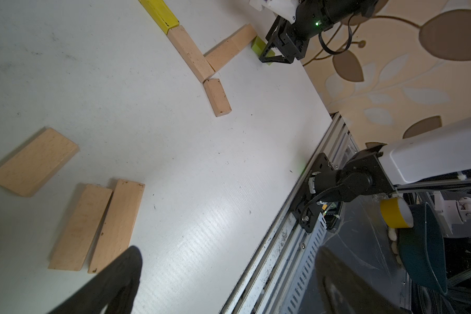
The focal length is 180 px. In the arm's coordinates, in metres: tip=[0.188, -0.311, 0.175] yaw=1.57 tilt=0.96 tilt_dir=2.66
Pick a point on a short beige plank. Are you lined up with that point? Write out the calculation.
Short beige plank: pixel (73, 246)
Where the gripper would land if it went straight down: (159, 237)
Offset right in the picture ≈ -0.080 m
Offset up in the picture ≈ -0.003 m
Picture right, in the arm's axes = (cos(yaw), sin(yaw)) = (cos(1.57), sin(1.57)) = (0.001, 1.000)
Picture up, in the arm's axes = (-sin(yaw), cos(yaw)) = (-1.000, 0.001)
Move = offset right * picture right + offset up * picture up = -0.080 * (0.001, 1.000) + (-0.003) * (-1.000, 0.001) = (0.003, -0.080) m
Target = tip + move = (0.188, -0.311) + (0.003, -0.080) = (0.191, -0.391) m
Length of the move = sqrt(0.003^2 + (-0.080)^2) = 0.080 m
Lined up (within 0.02 m)? 0.080 >= 0.02, so no
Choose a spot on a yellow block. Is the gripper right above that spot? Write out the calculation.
Yellow block: pixel (165, 14)
Where the gripper would land if it went straight down: (159, 237)
Offset right in the picture ≈ -0.034 m (as if seen from straight overhead; perspective puts the point's pixel right of the landing spot)
Offset up in the picture ≈ 0.309 m
Picture right, in the arm's axes = (cos(yaw), sin(yaw)) = (cos(1.57), sin(1.57)) = (0.001, 1.000)
Picture up, in the arm's axes = (-sin(yaw), cos(yaw)) = (-1.000, 0.001)
Move = offset right * picture right + offset up * picture up = -0.034 * (0.001, 1.000) + 0.309 * (-1.000, 0.001) = (-0.309, -0.034) m
Target = tip + move = (0.188, -0.311) + (-0.309, -0.034) = (-0.121, -0.345) m
Length of the move = sqrt((-0.309)^2 + (-0.034)^2) = 0.311 m
Lined up (within 0.02 m)? 0.311 >= 0.02, so no
